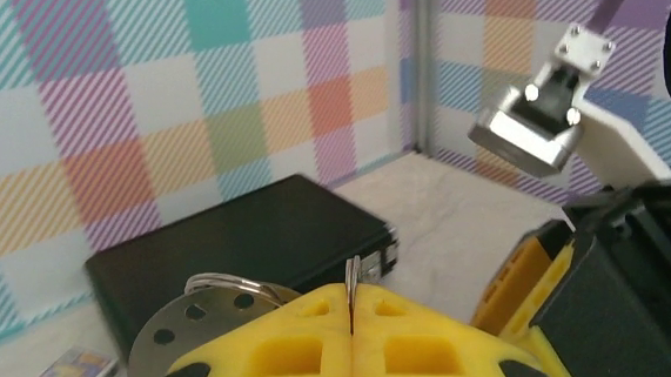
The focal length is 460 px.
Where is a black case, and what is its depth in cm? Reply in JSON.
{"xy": [288, 234], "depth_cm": 53.0}
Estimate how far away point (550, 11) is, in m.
0.686
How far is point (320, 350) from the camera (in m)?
0.070
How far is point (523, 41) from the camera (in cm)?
73.3
